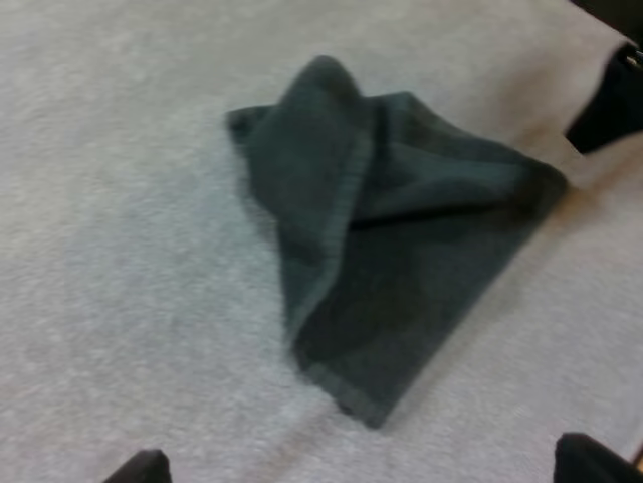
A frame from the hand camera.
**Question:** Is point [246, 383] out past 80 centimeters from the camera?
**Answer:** no

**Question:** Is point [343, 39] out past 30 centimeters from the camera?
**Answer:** yes

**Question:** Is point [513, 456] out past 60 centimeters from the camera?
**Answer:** no

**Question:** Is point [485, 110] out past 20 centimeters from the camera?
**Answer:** yes

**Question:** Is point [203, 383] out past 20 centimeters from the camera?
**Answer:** yes

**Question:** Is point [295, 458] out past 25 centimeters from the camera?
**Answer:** yes

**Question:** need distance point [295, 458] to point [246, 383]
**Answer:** 5.3 centimeters

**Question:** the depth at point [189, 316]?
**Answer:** 38.7 centimeters

